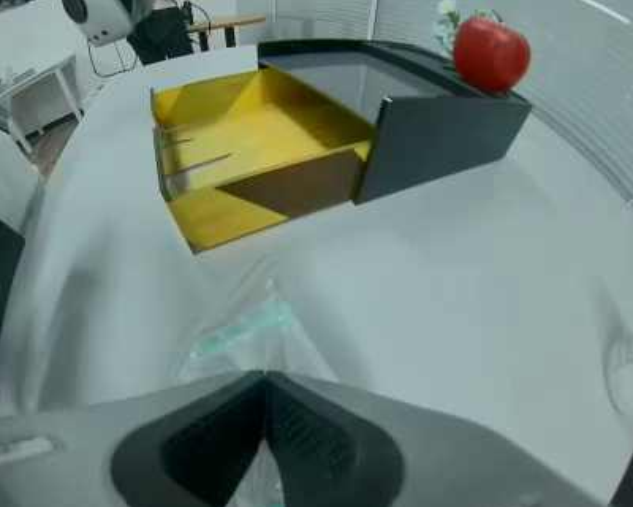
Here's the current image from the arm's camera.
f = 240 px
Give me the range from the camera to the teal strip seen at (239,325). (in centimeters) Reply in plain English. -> It's roughly 12.9 cm from the lens.
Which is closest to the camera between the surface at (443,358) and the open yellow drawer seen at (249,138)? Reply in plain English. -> Looks like the surface at (443,358).
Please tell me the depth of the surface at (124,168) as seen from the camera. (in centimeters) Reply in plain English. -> Its depth is about 17.9 cm.
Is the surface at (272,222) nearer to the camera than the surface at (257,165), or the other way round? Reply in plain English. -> Should be the surface at (272,222).
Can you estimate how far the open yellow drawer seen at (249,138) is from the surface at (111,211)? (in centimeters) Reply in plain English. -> My estimate is 14.4 cm.
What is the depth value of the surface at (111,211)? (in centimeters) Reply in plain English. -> 14.8 cm, roughly.
